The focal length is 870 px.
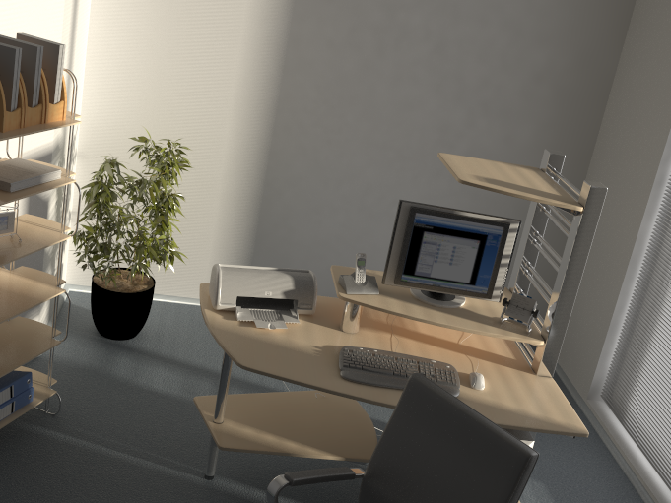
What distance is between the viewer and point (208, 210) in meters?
5.15

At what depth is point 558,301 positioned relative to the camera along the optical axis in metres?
3.48

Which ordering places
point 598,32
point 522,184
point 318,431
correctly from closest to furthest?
point 522,184, point 318,431, point 598,32

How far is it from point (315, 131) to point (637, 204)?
1.84m

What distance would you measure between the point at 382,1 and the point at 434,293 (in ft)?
6.18

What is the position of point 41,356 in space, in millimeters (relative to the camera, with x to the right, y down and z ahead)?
(-1472, 527, 4477)

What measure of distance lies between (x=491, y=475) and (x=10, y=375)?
225 cm

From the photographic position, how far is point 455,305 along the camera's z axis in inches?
145

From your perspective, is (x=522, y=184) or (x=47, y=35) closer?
(x=522, y=184)

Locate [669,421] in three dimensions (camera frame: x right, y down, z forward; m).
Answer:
(1.63, 0.83, 4.22)

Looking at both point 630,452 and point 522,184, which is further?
point 630,452

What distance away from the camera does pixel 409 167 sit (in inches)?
204

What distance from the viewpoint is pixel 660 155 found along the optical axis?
4.47 meters

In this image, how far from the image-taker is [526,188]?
11.3 ft

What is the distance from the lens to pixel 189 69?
4.83 metres

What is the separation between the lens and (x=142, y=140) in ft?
15.3

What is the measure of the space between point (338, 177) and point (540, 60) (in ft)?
4.48

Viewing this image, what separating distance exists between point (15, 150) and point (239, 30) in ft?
4.85

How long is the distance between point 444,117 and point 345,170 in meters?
0.66

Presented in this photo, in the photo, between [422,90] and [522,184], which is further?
[422,90]

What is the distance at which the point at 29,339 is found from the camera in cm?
386

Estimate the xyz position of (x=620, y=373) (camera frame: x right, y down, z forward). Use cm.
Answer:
(157, 67, 476)

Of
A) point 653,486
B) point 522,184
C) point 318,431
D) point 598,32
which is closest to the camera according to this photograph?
point 522,184
